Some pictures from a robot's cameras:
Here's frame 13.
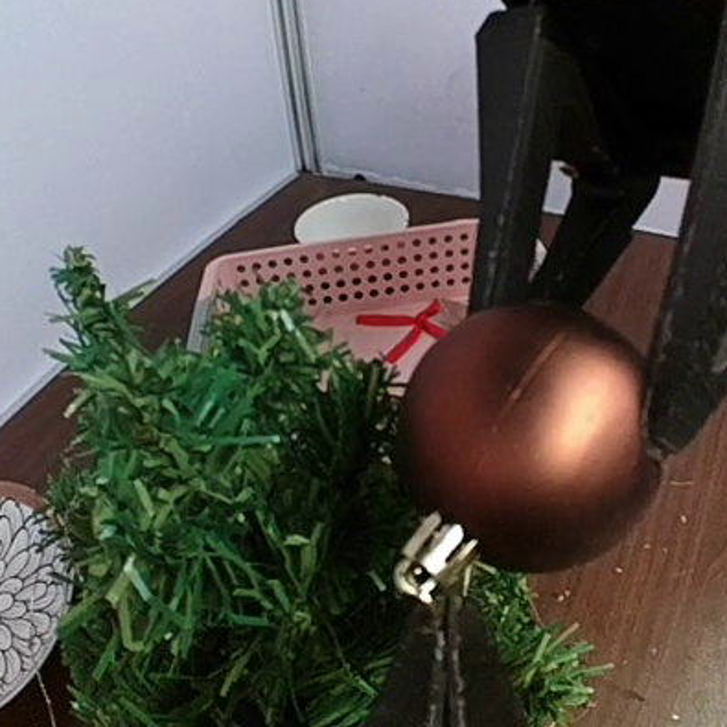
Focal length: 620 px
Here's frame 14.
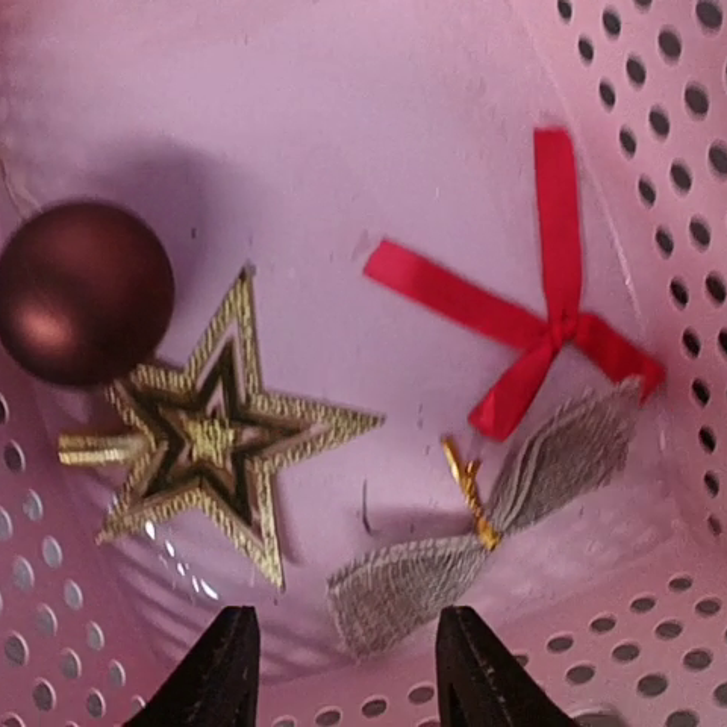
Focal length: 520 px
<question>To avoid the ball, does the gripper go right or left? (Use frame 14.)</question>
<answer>right</answer>
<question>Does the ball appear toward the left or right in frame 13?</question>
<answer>right</answer>
